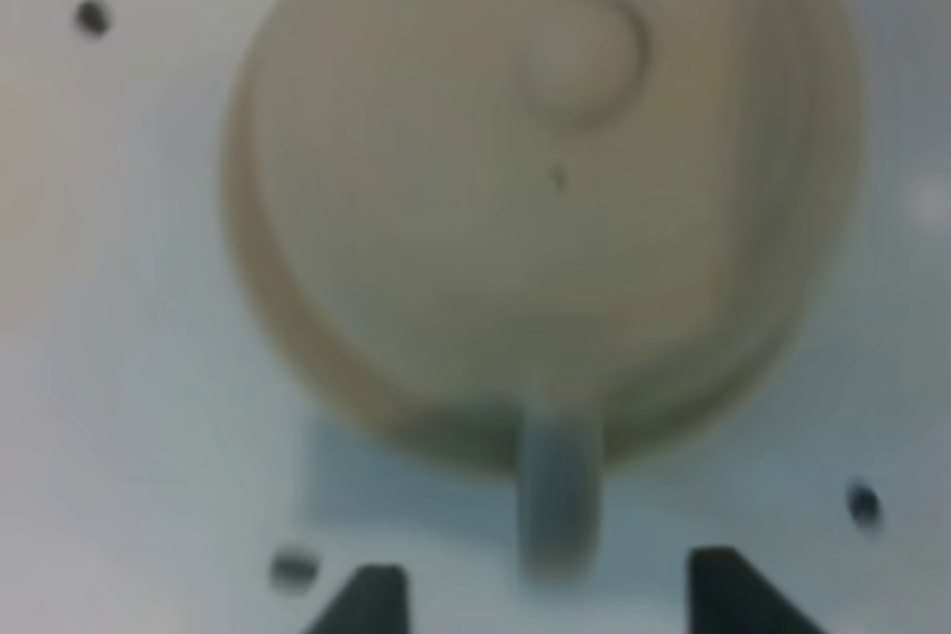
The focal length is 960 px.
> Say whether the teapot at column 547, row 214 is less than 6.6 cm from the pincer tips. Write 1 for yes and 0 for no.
0
